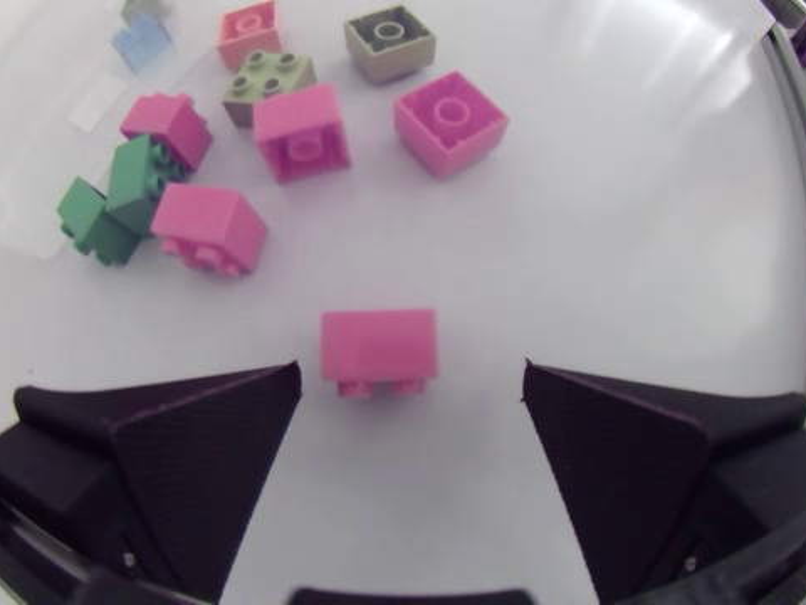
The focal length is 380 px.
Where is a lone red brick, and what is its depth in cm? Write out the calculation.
Location: (378, 343)
Opposite edges: (320, 355), (436, 351)
Size in the image = √((436 − 320)² + (355 − 351)²) = 116 px
True size ≈ 3.1 cm
Depth = focal length × true size ÷ size in the image = 380 × 3.1 ÷ 116 = 10.2 cm
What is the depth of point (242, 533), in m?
0.065
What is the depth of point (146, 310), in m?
0.131
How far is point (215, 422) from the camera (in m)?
0.063
